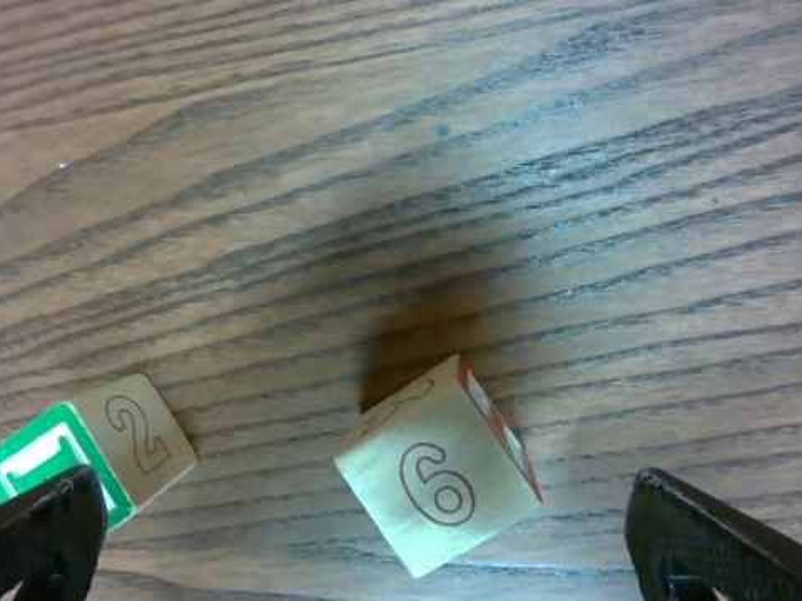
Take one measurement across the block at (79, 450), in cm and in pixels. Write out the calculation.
Actual size ≈ 3.0 cm
Endpoints: (51, 407), (126, 519)
Size in pixels = √((126 - 51)² + (519 - 407)²) = 135 px
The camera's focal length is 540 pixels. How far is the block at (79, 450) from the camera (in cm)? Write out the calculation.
Distance = focal length × actual size / size in pixels = 540 × 3.0 / 135 = 12.0 cm
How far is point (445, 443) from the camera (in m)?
0.104
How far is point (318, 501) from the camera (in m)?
0.141
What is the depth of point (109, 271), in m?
0.147
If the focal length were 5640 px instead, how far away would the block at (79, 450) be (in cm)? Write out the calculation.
Distance = focal length × actual size / size in pixels = 5640 × 3.0 / 135 = 125.3 cm
